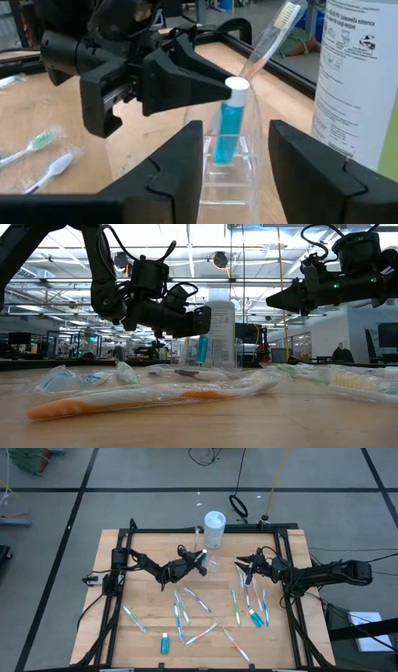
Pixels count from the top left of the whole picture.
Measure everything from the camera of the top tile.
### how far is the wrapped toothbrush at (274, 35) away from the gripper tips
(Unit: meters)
0.238

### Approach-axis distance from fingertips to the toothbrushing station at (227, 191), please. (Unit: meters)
0.146

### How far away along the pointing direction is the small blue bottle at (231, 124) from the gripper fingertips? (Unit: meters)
0.160

